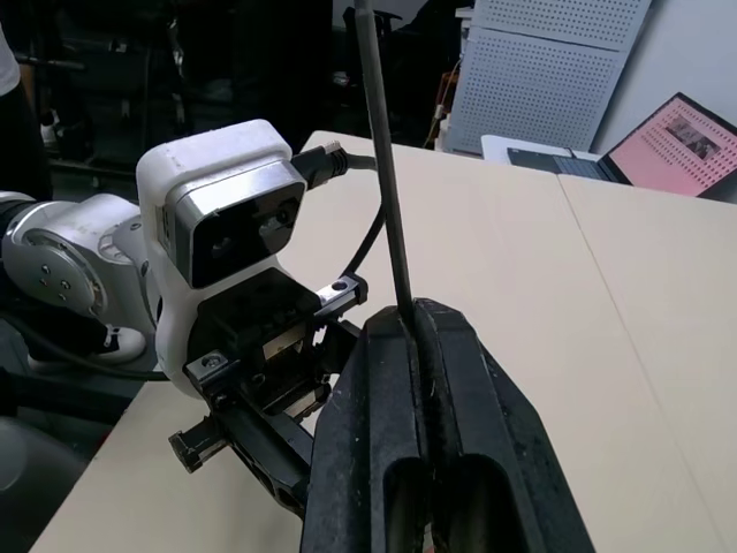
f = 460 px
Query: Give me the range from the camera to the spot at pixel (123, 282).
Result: around 8.6 in
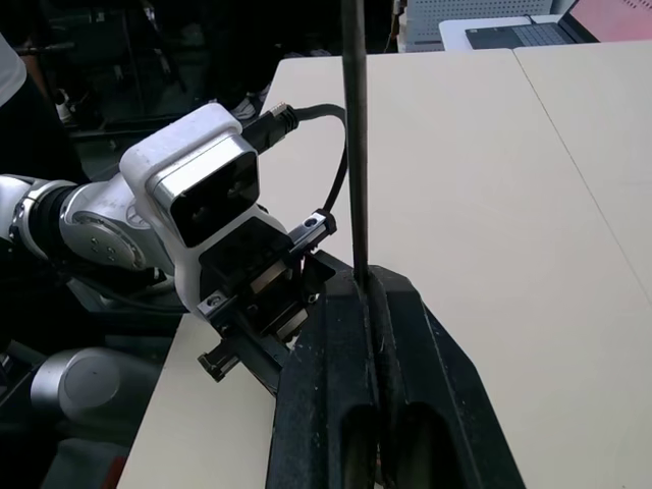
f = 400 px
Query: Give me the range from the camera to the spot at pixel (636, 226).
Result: around 14.8 in
